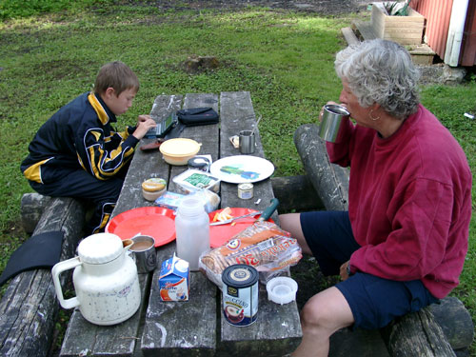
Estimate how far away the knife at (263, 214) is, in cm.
211.3
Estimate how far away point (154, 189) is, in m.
2.385
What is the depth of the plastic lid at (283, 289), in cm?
170.4
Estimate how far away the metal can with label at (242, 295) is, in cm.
153.0
